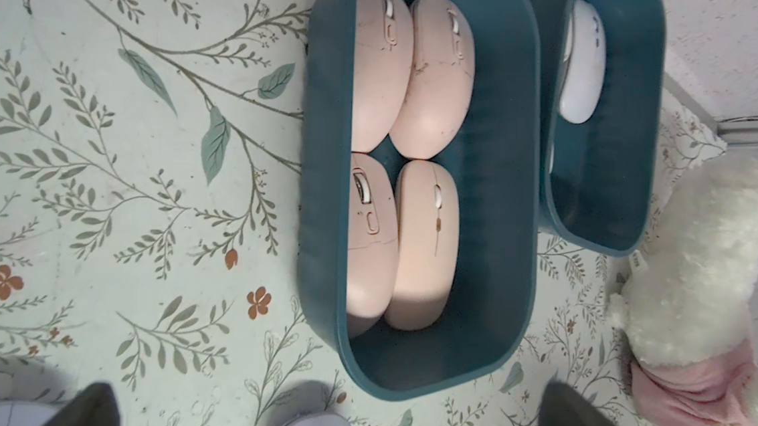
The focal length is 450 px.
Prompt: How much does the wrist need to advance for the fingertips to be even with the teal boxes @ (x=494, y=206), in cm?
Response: about 21.4 cm

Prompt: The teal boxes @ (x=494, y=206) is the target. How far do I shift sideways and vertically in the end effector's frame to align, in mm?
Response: 117 mm right, 94 mm down

